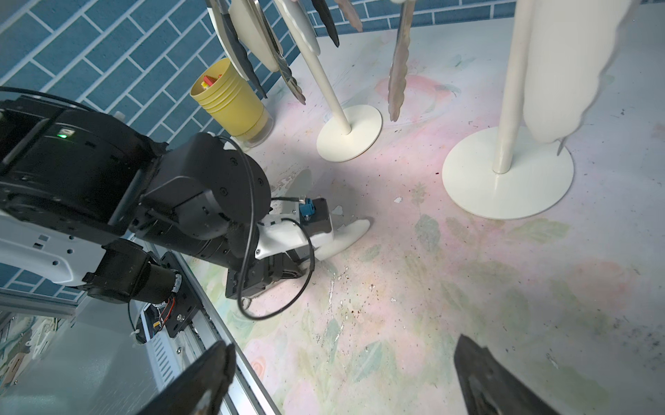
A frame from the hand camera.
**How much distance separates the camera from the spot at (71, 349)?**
Estimated at 21.0 in.

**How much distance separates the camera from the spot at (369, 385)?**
Estimated at 10.4 in.

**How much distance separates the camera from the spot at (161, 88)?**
Estimated at 23.3 in.

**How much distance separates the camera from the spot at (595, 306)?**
Estimated at 8.6 in.

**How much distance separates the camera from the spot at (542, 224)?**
Estimated at 10.4 in.

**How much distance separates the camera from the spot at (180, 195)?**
Estimated at 6.9 in.

